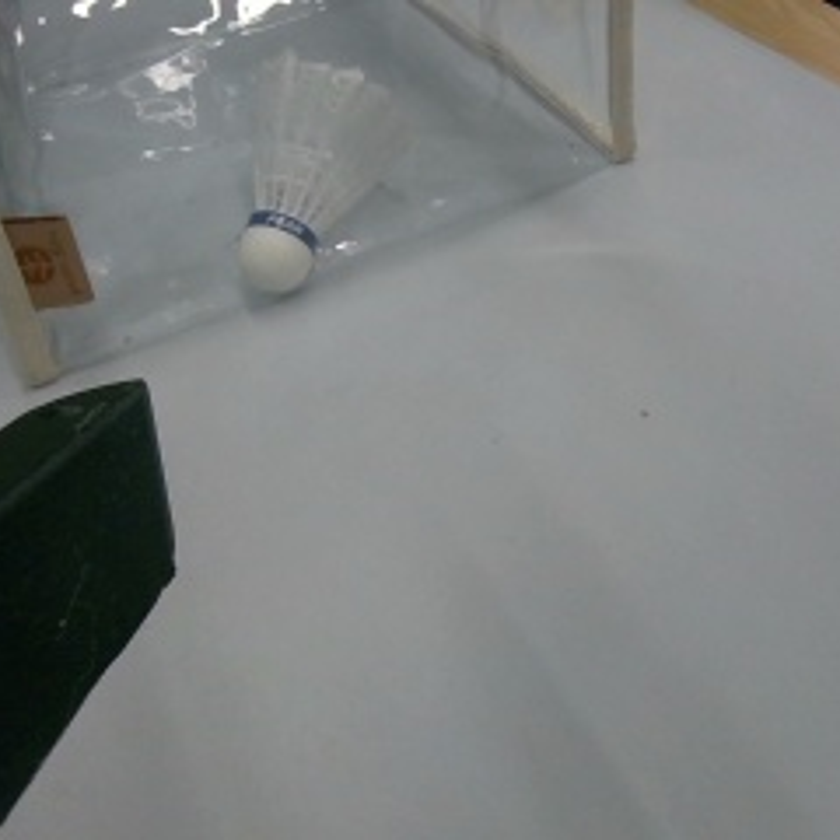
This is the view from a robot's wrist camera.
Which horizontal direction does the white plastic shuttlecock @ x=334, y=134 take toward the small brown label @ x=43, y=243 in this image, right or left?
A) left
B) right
A
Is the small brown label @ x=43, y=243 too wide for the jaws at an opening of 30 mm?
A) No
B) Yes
A
